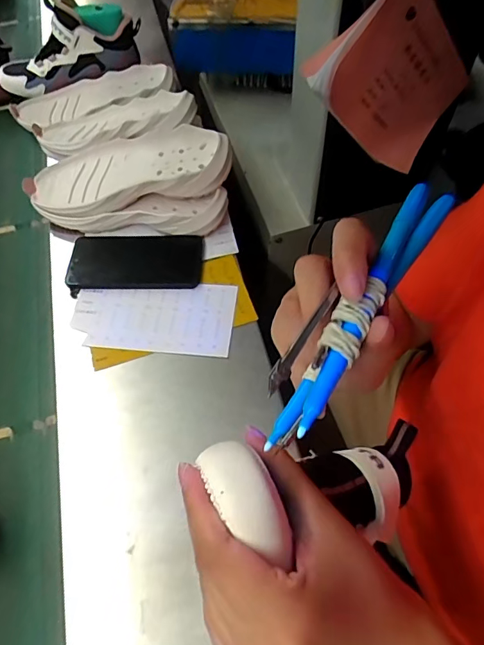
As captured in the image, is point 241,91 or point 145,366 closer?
point 145,366

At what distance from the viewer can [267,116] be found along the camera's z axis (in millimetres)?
769

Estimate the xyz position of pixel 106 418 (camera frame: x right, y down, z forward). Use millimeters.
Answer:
(-142, 100, 468)

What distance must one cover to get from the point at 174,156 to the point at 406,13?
0.29m

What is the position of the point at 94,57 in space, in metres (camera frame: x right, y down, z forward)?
(-0.229, -0.411, 0.673)

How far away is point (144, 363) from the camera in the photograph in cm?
49.3

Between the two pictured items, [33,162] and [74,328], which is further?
[33,162]

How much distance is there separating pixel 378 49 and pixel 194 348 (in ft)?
1.14

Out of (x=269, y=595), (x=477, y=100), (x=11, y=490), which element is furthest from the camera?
(x=477, y=100)

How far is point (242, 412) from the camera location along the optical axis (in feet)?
1.52

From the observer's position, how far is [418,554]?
0.43 metres

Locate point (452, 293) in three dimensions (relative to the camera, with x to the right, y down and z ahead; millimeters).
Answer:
(176, -24, 374)

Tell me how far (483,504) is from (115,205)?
1.625 feet

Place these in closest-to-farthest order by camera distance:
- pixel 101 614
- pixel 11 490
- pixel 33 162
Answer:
pixel 101 614 < pixel 11 490 < pixel 33 162

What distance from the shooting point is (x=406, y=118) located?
0.48 metres

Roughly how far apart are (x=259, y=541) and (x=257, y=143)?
66.5 cm

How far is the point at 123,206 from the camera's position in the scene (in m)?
0.56

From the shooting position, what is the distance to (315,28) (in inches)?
26.29

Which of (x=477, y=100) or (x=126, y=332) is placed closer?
(x=126, y=332)

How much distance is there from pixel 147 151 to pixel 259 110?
30.2 cm

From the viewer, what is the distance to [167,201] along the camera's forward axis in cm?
56.7

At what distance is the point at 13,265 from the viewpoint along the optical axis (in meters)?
0.61

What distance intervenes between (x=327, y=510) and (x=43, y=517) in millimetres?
354
